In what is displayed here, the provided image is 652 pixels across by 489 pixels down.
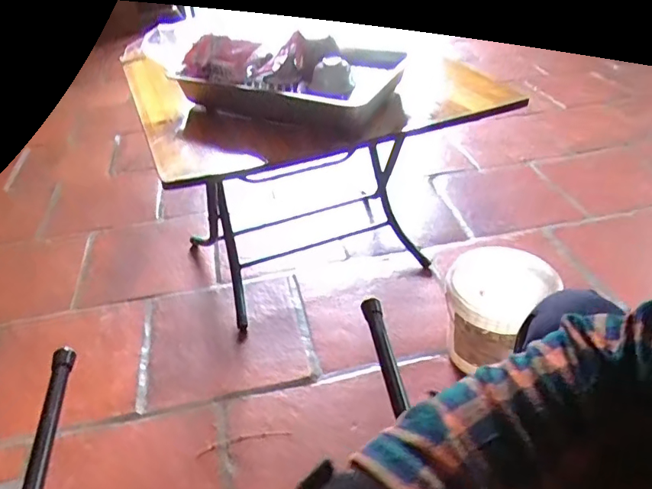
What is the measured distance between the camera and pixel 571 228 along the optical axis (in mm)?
1532

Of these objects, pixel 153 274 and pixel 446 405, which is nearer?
pixel 446 405

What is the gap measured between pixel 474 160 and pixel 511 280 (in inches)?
32.62

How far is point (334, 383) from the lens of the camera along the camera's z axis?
1.019 metres

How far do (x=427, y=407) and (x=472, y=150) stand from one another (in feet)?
5.435

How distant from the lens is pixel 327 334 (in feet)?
3.633

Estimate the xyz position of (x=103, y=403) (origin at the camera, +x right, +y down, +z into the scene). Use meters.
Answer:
(-0.434, 0.309, 0.994)

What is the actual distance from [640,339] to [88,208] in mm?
1748

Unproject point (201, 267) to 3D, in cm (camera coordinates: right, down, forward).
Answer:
(-32.1, 6.0, 131.9)

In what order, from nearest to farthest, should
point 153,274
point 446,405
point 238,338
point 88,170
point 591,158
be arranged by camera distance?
point 446,405, point 238,338, point 153,274, point 88,170, point 591,158

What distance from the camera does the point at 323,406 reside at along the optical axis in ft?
3.199

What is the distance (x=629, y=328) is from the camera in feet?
0.788

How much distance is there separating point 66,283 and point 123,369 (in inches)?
15.49

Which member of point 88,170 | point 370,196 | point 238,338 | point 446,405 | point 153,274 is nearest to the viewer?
point 446,405

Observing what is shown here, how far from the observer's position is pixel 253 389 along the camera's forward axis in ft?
3.318

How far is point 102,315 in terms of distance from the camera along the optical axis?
1195mm

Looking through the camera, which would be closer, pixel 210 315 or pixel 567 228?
pixel 210 315

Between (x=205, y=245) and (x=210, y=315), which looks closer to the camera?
(x=210, y=315)

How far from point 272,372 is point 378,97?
58.5 centimetres

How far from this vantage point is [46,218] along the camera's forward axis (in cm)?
160.4

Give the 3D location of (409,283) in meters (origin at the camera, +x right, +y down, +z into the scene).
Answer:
(0.207, 0.097, 1.262)

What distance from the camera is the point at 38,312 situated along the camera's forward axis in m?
1.253

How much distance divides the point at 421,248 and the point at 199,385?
70.7 centimetres
